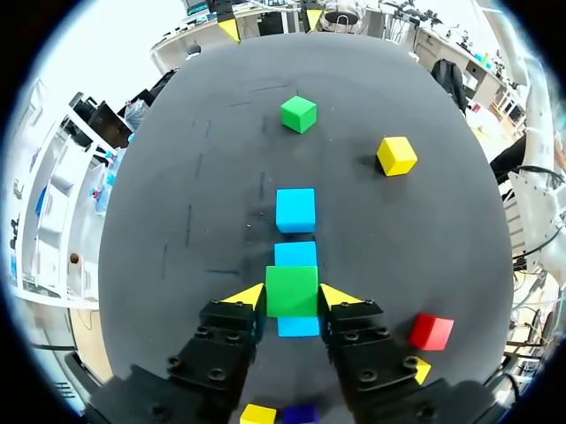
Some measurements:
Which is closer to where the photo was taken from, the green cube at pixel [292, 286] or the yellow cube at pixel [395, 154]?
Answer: green cube
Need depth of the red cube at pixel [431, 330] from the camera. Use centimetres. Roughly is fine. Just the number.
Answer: 10
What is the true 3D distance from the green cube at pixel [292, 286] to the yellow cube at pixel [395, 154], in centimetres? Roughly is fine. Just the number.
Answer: 15
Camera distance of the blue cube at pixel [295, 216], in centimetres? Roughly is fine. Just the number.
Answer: 14
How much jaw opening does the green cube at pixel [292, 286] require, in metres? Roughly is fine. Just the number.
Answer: 0.03
